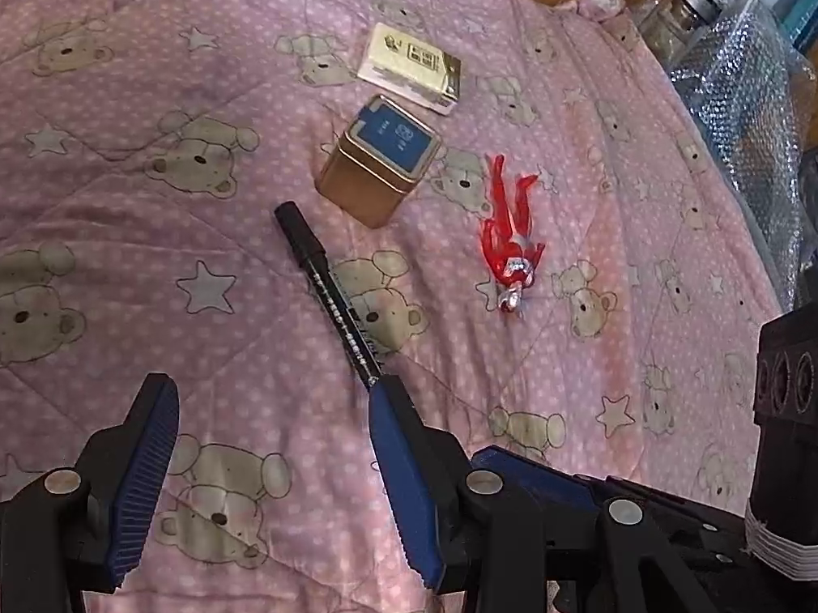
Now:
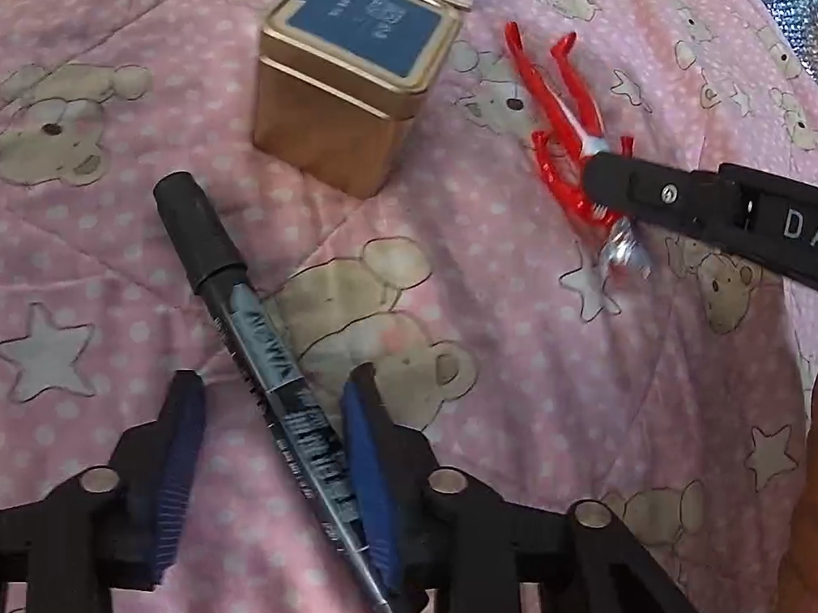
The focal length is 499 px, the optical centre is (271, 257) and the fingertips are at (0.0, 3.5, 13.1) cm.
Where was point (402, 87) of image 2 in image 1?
[408, 178]
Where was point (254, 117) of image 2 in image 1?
[321, 175]
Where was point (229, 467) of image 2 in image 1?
[306, 356]
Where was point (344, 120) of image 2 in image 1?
[375, 189]
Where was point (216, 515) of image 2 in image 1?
[298, 380]
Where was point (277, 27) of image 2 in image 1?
[351, 136]
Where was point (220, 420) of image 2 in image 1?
[303, 331]
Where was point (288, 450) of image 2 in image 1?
[345, 353]
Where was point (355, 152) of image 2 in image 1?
[375, 206]
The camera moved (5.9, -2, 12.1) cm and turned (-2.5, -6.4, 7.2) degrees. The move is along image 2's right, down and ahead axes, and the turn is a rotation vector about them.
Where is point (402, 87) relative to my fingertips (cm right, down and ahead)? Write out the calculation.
Match in image 1: (408, 178)
Lens distortion: small
Without the rotation = (408, 178) rotated by (2.5, 6.4, -7.2) degrees = (458, 131)
Disparity in x = 458 - 402 = 56 px
Pixels from centre = 458 - 271 = 187 px
Depth = (focal length × move right - pixels from centre × move ahead) / disparity = (499 × 5.9 - 187 × 12.1) / 56 = (2944.1 - 2262.7) / 56 = 681.4 / 56 = 12.2 cm
Right of the camera ≈ 3.4 cm
Down from the camera ≈ -4.4 cm
From the fingertips = (right, down, depth) - fingertips = (3.4, -4.4, 12.2) - (0.0, 3.5, 13.1) = (3.4, -7.9, -0.9) cm
Between the fingers? no
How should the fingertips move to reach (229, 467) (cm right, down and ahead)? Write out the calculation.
Match in image 1: (306, 356)
Lens distortion: small
Without the rotation = (306, 356) rotated by (2.5, 6.4, -7.2) degrees = (373, 326)
Disparity in x = 373 - 229 = 144 px
Pixels from centre = 373 - 271 = 102 px
Depth = (focal length × move right - pixels from centre × move ahead) / disparity = (499 × 5.9 - 102 × 12.1) / 144 = (2944.1 - 1234.2) / 144 = 1709.9 / 144 = 11.9 cm
Right of the camera ≈ -1.1 cm
Down from the camera ≈ 5.4 cm
From the fingertips = (right, down, depth) - fingertips = (-1.1, 5.4, 11.9) - (0.0, 3.5, 13.1) = (-1.1, 1.9, -1.2) cm
Between the fingers? maybe
